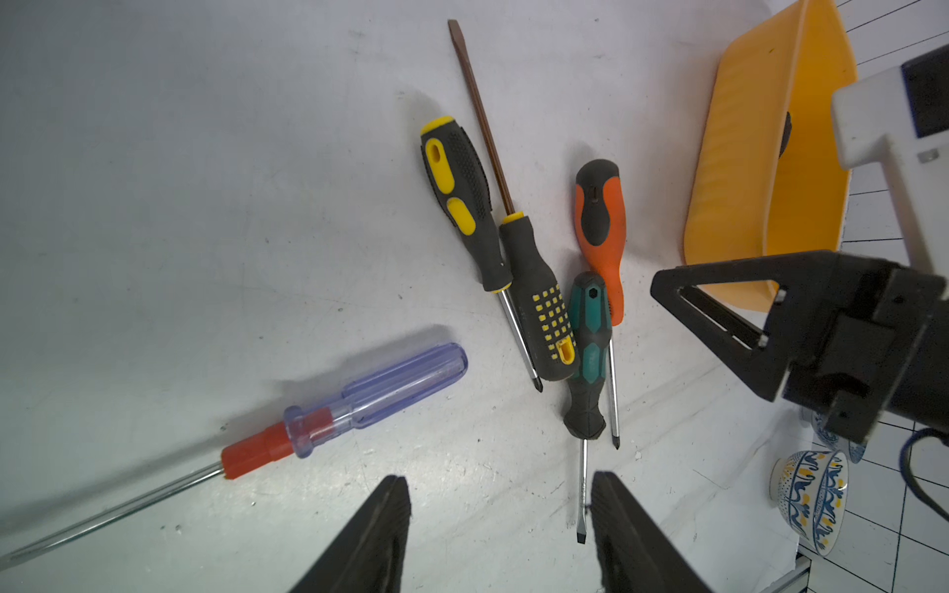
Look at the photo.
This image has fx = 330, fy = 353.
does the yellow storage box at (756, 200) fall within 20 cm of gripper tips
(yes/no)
no

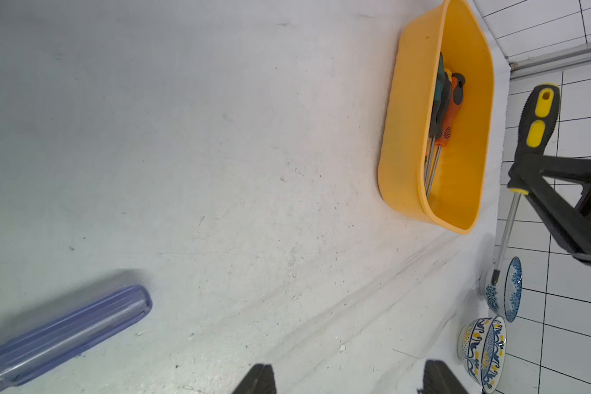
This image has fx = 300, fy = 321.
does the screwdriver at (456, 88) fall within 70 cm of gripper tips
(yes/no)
yes

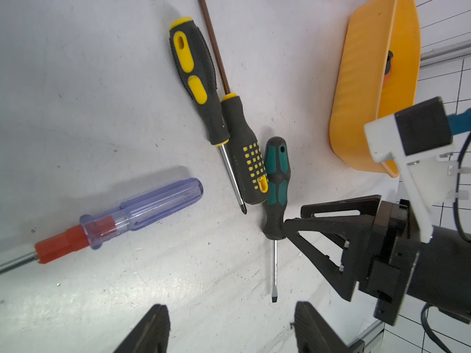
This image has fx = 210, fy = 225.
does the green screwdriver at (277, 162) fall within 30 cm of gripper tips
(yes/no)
yes

